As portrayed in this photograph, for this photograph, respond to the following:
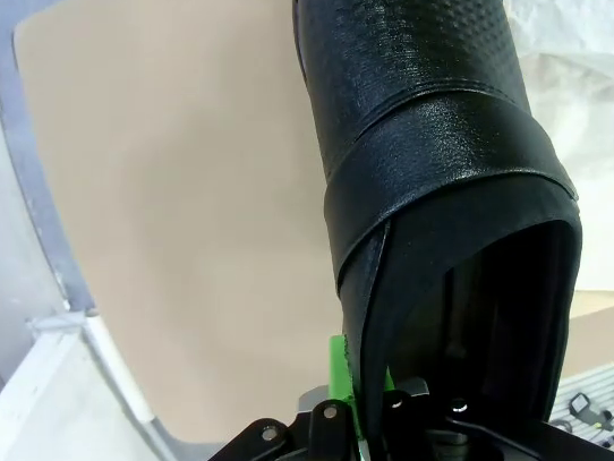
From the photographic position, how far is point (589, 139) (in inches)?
11.20

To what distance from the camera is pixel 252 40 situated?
32.9 centimetres

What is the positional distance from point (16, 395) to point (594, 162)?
6.344ft

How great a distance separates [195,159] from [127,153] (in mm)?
71

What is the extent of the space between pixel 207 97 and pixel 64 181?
0.186 meters

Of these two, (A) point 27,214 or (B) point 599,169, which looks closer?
(B) point 599,169

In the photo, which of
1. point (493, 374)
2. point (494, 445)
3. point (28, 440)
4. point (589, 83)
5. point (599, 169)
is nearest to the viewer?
point (494, 445)

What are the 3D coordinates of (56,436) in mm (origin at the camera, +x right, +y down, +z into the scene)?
(-966, 763, 1210)

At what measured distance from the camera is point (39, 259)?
4.743ft

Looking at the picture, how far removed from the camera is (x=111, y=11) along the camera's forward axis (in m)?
0.314

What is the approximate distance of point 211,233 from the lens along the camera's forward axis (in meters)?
0.408

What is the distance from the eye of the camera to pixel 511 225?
0.282 feet

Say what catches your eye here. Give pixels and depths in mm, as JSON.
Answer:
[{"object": "shoe", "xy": [416, 118], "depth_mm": 102}]

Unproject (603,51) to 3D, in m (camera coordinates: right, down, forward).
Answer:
(0.224, -0.141, 0.235)

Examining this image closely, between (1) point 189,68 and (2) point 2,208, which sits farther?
(2) point 2,208

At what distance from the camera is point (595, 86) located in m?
0.249

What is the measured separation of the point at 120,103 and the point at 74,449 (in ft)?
4.987

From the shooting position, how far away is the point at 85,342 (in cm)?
159.7
